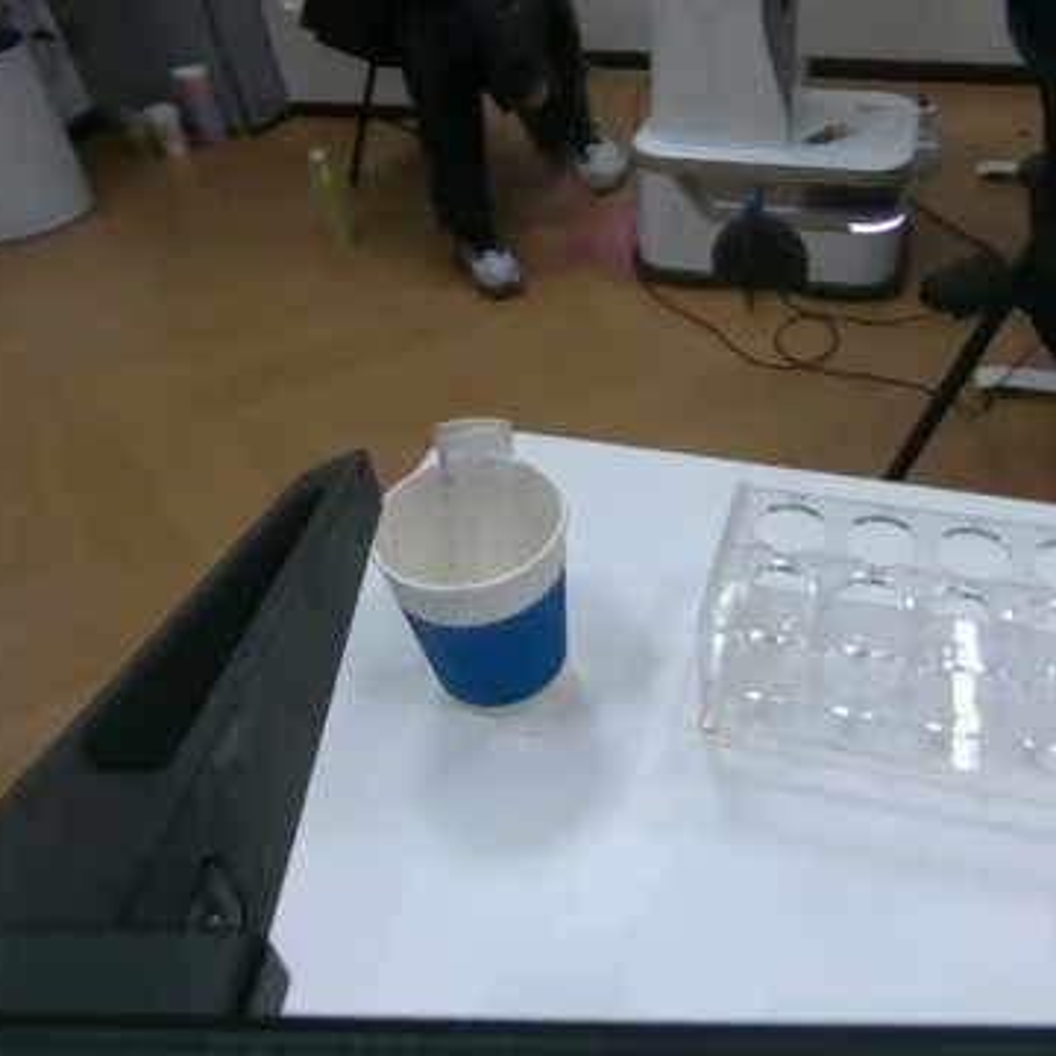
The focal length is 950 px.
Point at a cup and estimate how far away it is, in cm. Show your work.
Pixel: (470, 529)
Opposite edges: (470, 420), (470, 705)
Size in the image = 705 - 420 = 285 px
Actual size ≈ 11.9 cm
Depth = focal length × actual size / size in the image = 950 × 11.9 / 285 = 39.7 cm
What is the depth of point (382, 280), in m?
2.161
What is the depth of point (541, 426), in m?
1.734
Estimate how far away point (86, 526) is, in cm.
160.2
